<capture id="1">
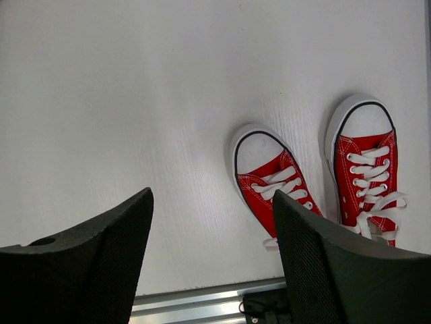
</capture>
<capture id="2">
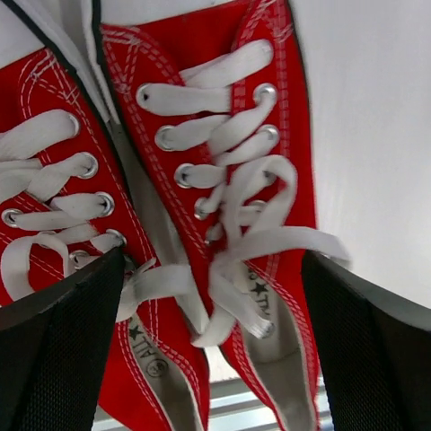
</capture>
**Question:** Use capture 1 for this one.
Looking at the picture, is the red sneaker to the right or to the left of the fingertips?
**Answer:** right

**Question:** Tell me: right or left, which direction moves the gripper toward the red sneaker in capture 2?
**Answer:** left

